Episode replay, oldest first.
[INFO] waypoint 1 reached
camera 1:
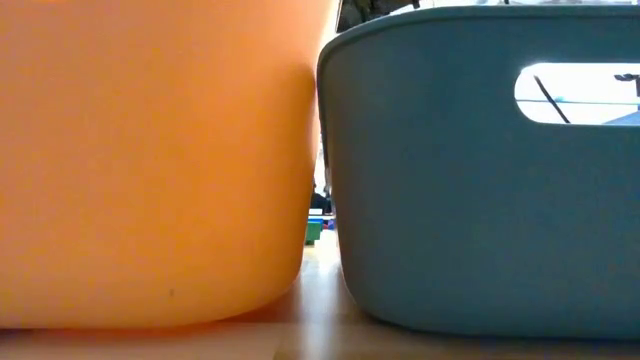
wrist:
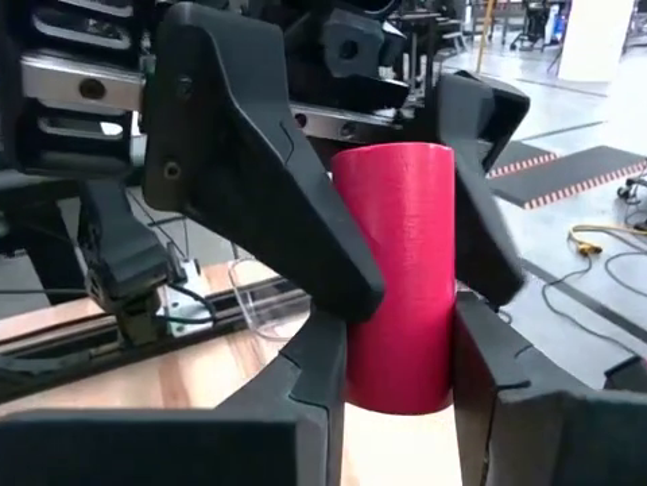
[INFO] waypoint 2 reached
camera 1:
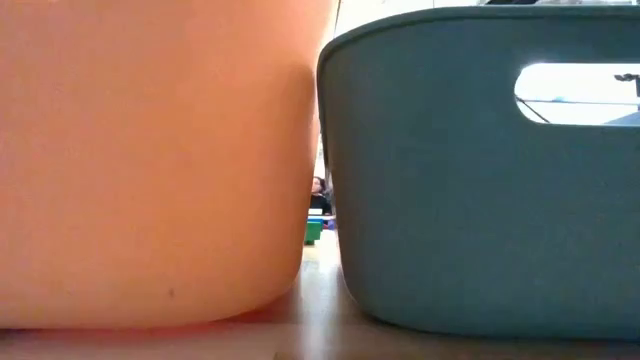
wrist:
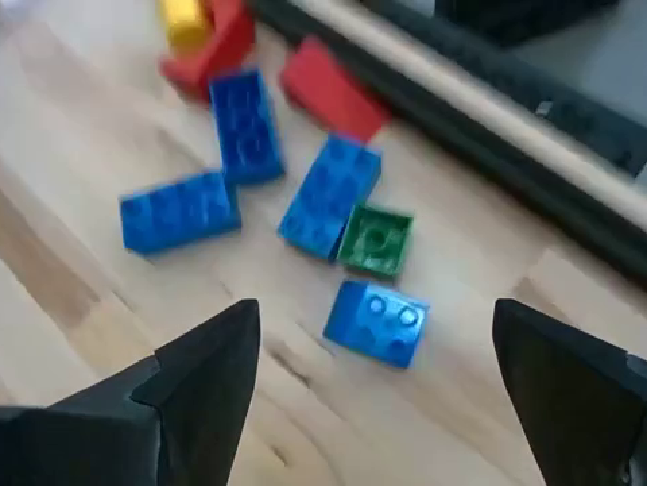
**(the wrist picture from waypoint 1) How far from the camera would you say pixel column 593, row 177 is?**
About 3014 mm from the camera.

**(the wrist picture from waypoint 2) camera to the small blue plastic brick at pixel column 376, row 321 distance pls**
Depth: 208 mm.

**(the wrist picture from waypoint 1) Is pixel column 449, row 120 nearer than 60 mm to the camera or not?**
Nope

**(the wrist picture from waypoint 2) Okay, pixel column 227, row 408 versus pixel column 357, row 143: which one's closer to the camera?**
Pixel column 227, row 408.

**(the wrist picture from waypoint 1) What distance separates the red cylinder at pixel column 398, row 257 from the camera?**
The red cylinder at pixel column 398, row 257 sits about 95 mm away.

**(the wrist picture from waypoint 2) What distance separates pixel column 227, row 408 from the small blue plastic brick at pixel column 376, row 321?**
approx 132 mm

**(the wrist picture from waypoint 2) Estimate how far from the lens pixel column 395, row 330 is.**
Somewhere near 205 mm.

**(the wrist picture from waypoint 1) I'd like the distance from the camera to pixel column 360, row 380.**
Maybe 97 mm.

